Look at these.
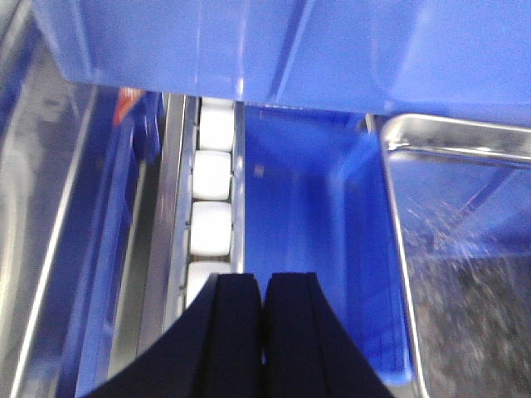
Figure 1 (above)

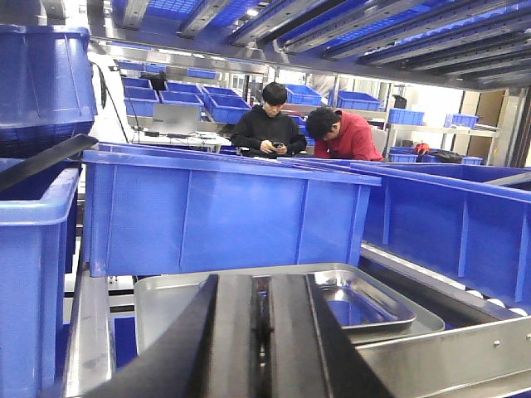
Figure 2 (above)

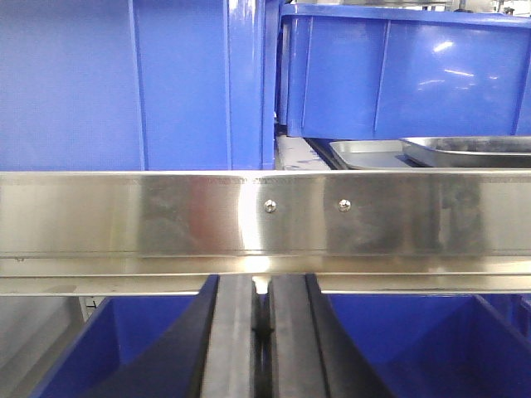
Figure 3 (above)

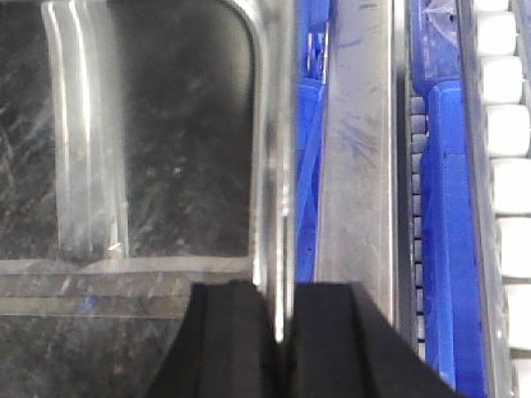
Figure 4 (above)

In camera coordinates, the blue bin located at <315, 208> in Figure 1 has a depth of 90.9 cm.
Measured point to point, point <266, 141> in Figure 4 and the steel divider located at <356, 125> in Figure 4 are 14.9 cm apart.
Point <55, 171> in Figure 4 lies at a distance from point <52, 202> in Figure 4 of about 1.0 cm.
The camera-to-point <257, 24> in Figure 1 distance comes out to 21.9 cm.
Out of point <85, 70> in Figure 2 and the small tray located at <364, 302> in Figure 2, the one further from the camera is point <85, 70> in Figure 2.
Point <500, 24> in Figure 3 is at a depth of 53.2 cm.
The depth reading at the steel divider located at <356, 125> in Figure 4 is 31.1 cm.
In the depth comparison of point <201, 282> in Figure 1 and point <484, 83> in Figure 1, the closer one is point <201, 282> in Figure 1.
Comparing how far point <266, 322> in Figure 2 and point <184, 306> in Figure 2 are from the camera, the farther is point <184, 306> in Figure 2.
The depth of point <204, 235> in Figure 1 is 23.8 cm.
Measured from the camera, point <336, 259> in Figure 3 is 31.4 cm away.
